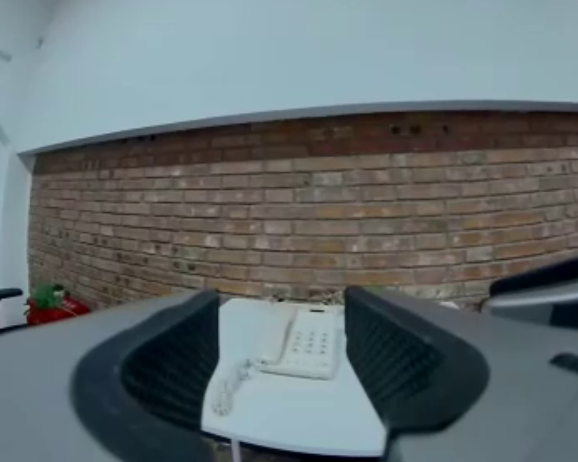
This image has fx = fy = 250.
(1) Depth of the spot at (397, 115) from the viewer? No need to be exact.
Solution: 81 centimetres
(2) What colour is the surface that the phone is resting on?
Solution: White
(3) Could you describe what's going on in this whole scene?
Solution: A gripper with dark, textured fingers is pointed at a white surface holding a pale corded telephone with a keypad. Behind it is a long brick wall with a plain, light-coloured wall above. Something red and green sits off to the left.
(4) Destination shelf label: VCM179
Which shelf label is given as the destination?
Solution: The destination shelf label is VCM179.
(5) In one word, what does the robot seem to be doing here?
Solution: Reaching
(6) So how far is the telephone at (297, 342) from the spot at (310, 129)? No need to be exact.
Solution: 70 centimetres
